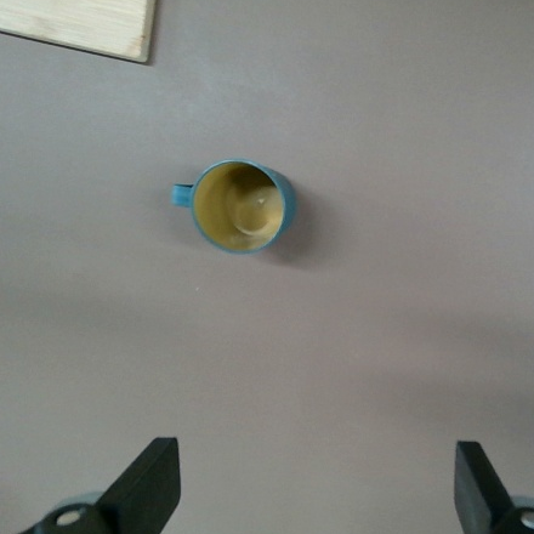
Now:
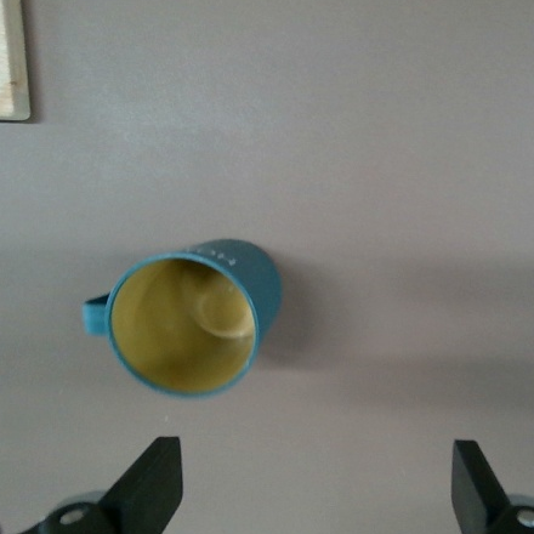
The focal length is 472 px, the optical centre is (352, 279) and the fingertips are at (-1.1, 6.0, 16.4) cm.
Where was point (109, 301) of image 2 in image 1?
[195, 184]
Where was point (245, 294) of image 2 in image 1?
[282, 198]
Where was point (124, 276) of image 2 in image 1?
[208, 169]
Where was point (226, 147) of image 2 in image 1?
[275, 105]
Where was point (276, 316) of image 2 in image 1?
[291, 223]
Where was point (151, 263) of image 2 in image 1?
[225, 164]
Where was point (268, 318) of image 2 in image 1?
[286, 219]
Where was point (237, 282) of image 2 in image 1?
[278, 188]
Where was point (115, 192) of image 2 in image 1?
[195, 122]
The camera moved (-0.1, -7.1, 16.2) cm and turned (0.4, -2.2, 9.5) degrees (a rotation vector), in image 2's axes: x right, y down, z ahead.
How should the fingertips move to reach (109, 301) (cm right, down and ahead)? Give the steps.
In image 1: (195, 184)
Lens distortion: small
Without the rotation = (195, 184) rotated by (-0.4, 2.2, -9.5) degrees = (202, 214)
Parallax in x = 202 - 109 = 93 px
Pixels from centre = 202 - 352 = -150 px
Depth = (focal length · move right - pixels from centre · move ahead) / parallax = (472 · (-0.1) - (-150) · 16.2) / 93 = (-47.2 - (-2430)) / 93 = 2382.8 / 93 = 25.6 cm
Right of the camera = (x - centre x) · depth / focal length = (109 - 352) · 25.6 / 472 = -13.2 cm
Down from the camera = (y - centre y) · depth / focal length = (301 - 279) · 25.6 / 472 = 1.2 cm
From the fingertips = (right, down, depth) - fingertips = (-13.2, 1.2, 25.6) - (-1.1, 6.0, 16.4) = (-12.1, -4.8, 9.2) cm
If I closed now, would that point be between the fingertips? no
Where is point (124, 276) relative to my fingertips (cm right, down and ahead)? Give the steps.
In image 1: (208, 169)
Lens distortion: small
Without the rotation = (208, 169) rotated by (-0.4, 2.2, -9.5) degrees = (212, 197)
Parallax in x = 212 - 124 = 88 px
Pixels from centre = 212 - 352 = -140 px
Depth = (focal length · move right - pixels from centre · move ahead) / parallax = (472 · (-0.1) - (-140) · 16.2) / 88 = (-47.2 - (-2268)) / 88 = 2220.8 / 88 = 25.2 cm
Right of the camera = (x - centre x) · depth / focal length = (124 - 352) · 25.2 / 472 = -12.2 cm
Down from the camera = (y - centre y) · depth / focal length = (276 - 279) · 25.2 / 472 = -0.2 cm
From the fingertips = (right, down, depth) - fingertips = (-12.2, -0.2, 25.2) - (-1.1, 6.0, 16.4) = (-11.1, -6.2, 8.8) cm
If I closed now, would that point be between the fingertips? no
